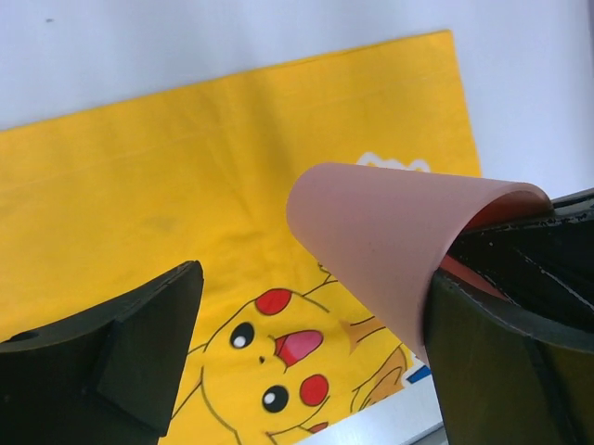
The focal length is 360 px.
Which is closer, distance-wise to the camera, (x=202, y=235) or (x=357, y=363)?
(x=202, y=235)

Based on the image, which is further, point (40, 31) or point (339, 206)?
point (40, 31)

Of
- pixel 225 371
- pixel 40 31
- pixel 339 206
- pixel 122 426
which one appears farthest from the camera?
pixel 225 371

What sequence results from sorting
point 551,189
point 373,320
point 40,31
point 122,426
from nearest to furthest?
point 122,426 < point 40,31 < point 373,320 < point 551,189

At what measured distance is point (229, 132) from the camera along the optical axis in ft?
1.110

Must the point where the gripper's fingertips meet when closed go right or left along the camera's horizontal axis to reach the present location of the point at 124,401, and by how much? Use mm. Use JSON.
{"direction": "left", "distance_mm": 45}

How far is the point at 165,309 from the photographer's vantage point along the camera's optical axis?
0.114 meters

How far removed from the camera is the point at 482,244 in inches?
6.92

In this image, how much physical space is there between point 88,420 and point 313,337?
0.323m

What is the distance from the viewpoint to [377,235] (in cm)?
15.7

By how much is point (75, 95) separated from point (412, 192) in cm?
28.8

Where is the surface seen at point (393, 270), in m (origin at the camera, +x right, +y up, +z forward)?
(0.036, -0.019, 0.145)

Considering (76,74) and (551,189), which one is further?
(551,189)

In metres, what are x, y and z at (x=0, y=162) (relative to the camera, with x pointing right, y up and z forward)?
(-0.238, 0.048, 0.283)

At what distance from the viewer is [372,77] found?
382 millimetres

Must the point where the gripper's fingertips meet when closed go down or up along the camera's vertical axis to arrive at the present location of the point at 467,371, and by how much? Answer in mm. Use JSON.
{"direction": "down", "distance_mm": 21}

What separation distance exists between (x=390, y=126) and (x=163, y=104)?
0.231 metres

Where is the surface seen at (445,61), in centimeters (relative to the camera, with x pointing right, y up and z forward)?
(16.4, 18.5, 41.1)

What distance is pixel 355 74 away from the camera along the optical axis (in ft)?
1.232

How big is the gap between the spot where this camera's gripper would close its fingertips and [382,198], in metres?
0.051

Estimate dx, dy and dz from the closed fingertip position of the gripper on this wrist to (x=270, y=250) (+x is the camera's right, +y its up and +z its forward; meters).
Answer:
(-0.032, -0.008, 0.212)

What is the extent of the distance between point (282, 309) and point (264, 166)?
145mm

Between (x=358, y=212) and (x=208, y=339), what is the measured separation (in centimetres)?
24.0

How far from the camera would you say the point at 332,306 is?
1.275ft

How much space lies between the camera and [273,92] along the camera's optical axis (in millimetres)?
349

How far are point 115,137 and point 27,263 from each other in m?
0.126

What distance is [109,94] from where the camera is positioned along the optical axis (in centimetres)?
30.5
